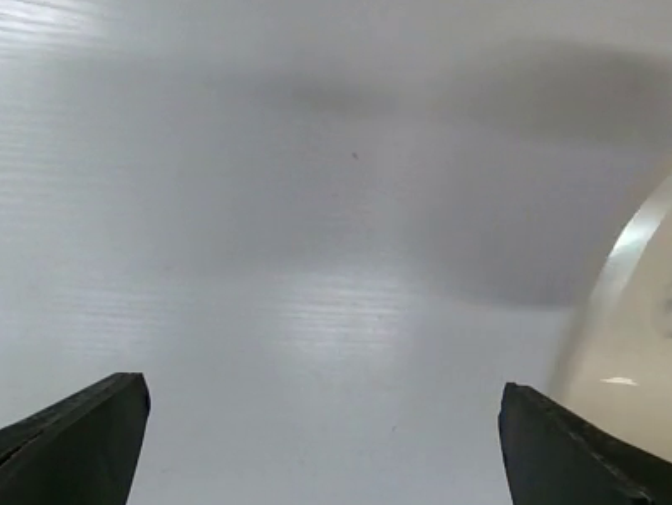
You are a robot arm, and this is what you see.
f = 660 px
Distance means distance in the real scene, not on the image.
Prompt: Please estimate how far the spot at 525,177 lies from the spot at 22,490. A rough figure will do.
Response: 13 in.

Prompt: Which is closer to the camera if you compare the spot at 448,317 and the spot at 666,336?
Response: The spot at 666,336.

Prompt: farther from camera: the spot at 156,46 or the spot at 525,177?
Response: The spot at 525,177.

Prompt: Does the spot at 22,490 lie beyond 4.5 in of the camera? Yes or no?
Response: No.

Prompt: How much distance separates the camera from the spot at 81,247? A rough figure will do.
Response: 13 in.

